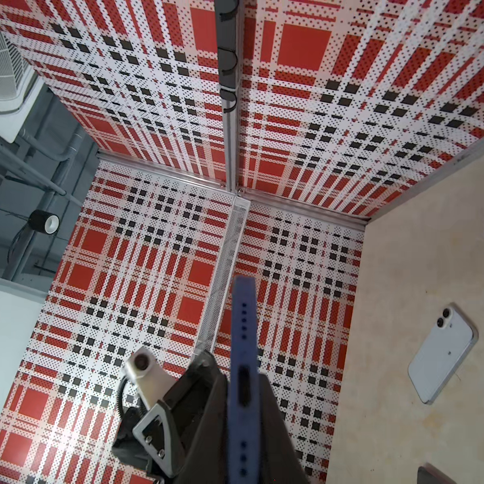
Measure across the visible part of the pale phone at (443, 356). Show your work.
Real size ≈ 6.3 cm
Edges: (423, 342), (457, 366)
Size in pixels = √((457 − 423)² + (366 − 342)²) = 42 px
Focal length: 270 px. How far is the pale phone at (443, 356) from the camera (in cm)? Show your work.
Distance = focal length × real size ÷ size in pixels = 270 × 6.3 ÷ 42 = 40.5 cm
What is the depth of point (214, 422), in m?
0.07
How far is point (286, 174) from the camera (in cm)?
78.0
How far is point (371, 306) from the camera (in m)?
0.70
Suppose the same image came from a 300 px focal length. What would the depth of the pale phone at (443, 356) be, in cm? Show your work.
Distance = focal length × real size ÷ size in pixels = 300 × 6.3 ÷ 42 = 45.0 cm
